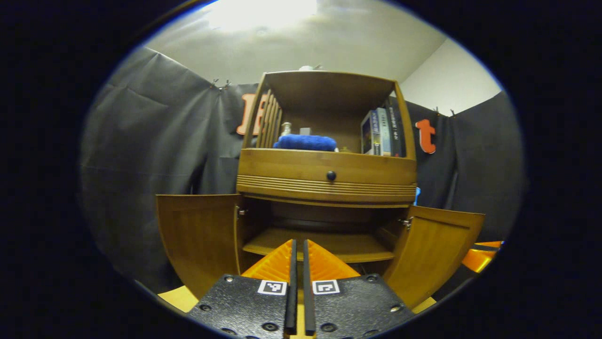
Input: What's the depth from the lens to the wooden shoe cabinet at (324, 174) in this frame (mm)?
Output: Approximately 392 millimetres.
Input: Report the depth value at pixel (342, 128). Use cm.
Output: Depth: 76.8 centimetres.
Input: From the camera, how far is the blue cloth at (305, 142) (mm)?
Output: About 433 millimetres.
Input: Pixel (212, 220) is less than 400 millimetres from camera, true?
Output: yes
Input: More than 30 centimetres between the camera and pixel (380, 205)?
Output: yes
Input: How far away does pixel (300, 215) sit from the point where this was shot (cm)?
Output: Approximately 72.3 centimetres.
